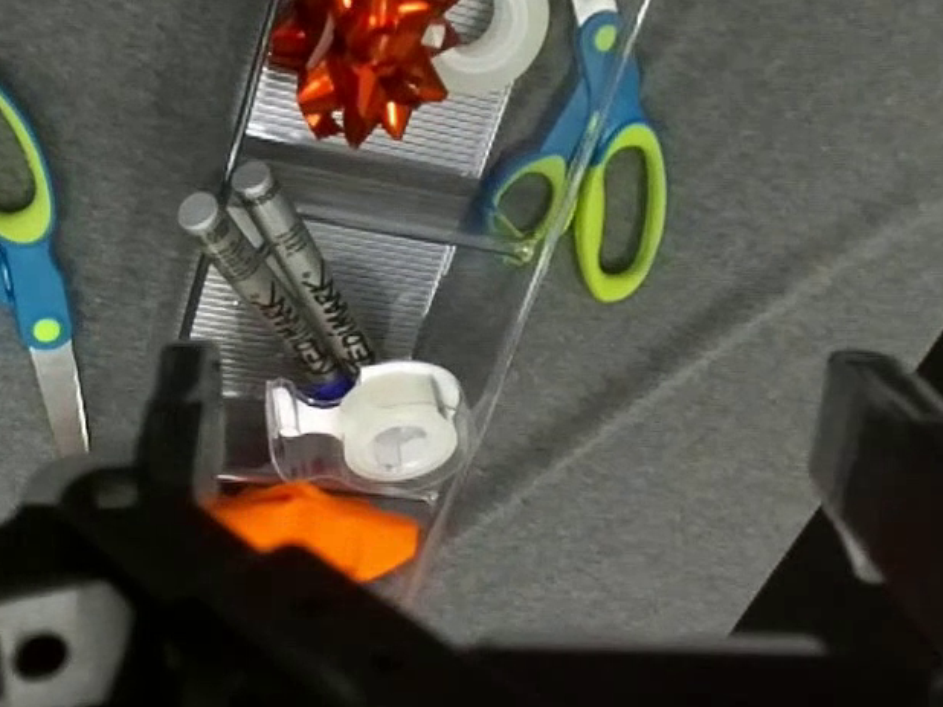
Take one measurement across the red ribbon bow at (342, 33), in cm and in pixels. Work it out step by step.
Physical size ≈ 5.4 cm
Endpoints: (278, 19), (437, 55)
Size in the image = sqrt((437 - 278)^2 + (55 - 19)^2) = 163 px
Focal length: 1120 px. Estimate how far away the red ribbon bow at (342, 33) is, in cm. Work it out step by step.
Depth = focal length * physical size / size in the image = 1120 * 5.4 / 163 = 37.1 cm
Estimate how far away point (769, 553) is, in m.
0.60
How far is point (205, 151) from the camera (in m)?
0.42
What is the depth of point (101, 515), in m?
0.11
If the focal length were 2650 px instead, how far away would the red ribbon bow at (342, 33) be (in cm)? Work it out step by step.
Depth = focal length * physical size / size in the image = 2650 * 5.4 / 163 = 87.8 cm
